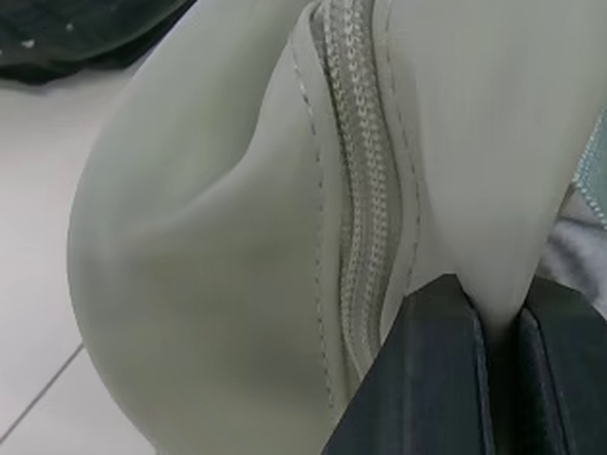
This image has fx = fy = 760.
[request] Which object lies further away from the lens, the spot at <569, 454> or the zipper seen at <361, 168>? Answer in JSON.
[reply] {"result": "zipper seen at <361, 168>"}
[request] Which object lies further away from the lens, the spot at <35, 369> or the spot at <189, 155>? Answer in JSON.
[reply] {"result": "spot at <35, 369>"}
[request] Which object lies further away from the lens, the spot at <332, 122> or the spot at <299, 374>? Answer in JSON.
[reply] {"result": "spot at <299, 374>"}
